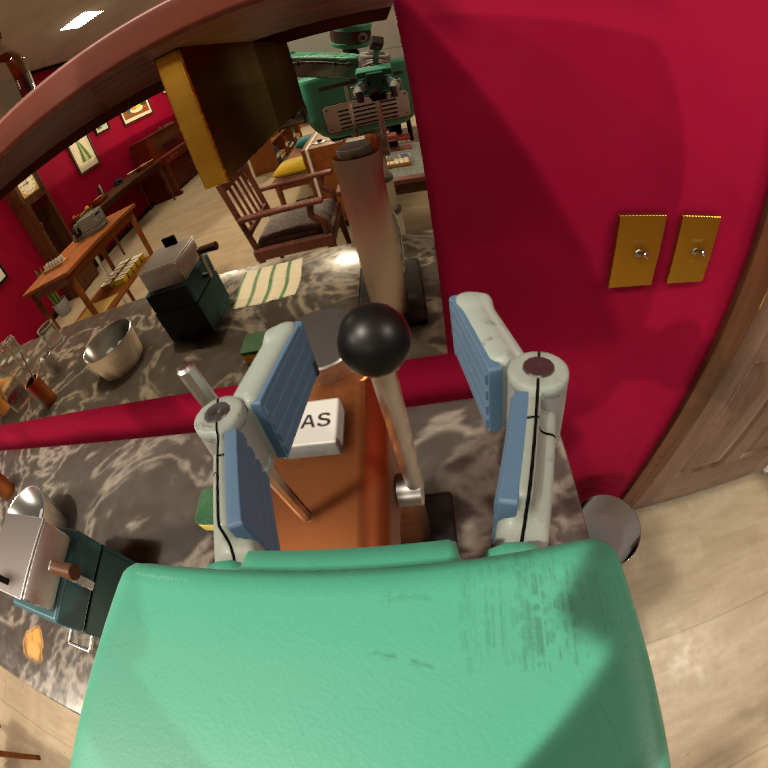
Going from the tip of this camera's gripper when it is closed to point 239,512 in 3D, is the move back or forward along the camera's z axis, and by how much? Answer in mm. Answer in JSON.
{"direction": "back", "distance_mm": 55}

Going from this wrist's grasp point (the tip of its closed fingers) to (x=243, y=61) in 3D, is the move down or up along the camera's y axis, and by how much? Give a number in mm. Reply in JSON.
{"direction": "up", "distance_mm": 274}

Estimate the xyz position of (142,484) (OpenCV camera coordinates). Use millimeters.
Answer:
(-479, 199, 668)

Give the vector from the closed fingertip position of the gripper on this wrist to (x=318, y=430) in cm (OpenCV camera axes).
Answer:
(-3.3, 3.5, 7.9)

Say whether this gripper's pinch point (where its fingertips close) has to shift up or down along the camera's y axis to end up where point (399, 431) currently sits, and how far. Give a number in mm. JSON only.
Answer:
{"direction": "down", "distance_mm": 30}

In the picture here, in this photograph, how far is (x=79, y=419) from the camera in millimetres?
742

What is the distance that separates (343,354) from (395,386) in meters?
0.028

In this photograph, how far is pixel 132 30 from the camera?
118mm

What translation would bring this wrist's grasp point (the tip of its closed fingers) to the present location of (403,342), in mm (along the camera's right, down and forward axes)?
(8, -3, -1)

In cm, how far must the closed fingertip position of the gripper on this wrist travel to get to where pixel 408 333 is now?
1.2

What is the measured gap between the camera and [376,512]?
7.33 inches

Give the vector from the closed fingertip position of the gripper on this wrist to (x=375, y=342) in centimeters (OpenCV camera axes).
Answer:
(-0.1, -0.3, -0.5)

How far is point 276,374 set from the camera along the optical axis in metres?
0.110

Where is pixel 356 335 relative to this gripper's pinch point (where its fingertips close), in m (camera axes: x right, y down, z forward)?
(-0.007, -0.005, -0.005)

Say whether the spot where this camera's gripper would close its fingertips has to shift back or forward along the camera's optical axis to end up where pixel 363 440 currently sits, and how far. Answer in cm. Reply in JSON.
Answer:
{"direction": "forward", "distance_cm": 8.5}

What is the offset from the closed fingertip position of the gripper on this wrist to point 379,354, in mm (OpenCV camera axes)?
(0, 1, -4)

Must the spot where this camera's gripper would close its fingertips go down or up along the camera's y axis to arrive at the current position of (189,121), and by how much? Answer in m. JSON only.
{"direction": "up", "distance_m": 0.160}

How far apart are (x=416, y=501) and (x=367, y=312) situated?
0.125 meters

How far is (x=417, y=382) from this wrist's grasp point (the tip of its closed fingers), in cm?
54.0
